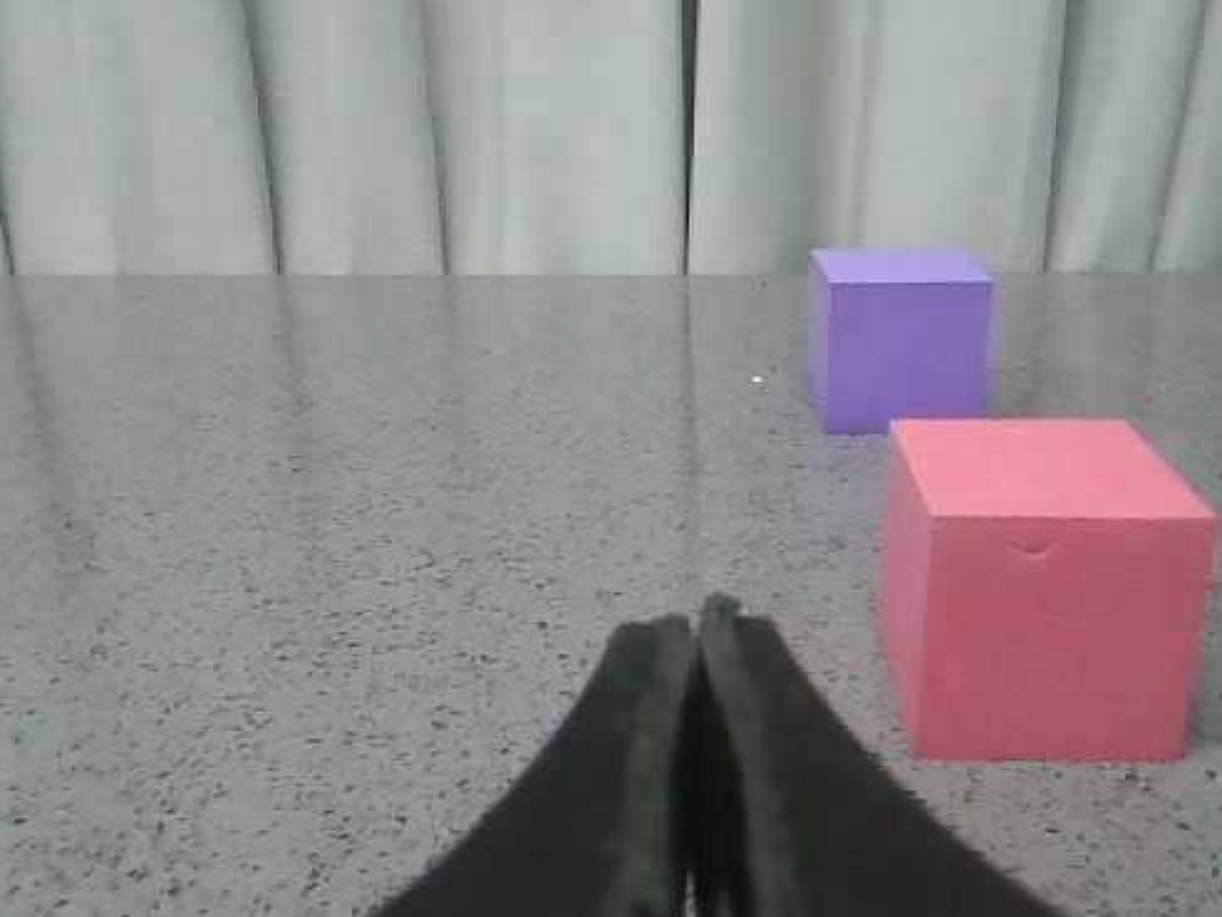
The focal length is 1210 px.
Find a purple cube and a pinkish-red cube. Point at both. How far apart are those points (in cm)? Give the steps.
Purple cube: pixel (901, 318), depth ≈ 44.9 cm
Pinkish-red cube: pixel (1044, 541), depth ≈ 25.4 cm
Offset across the image ≈ 6.3 cm
Depth offset = 44.9 − 25.4 = 19.5 cm
Distance = √(offset across the image² + depth offset²) = √(6.3² + 19.5²) = 20.5 cm
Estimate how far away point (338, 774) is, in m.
0.270
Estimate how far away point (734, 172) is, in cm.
69.7
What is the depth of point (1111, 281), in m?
0.692
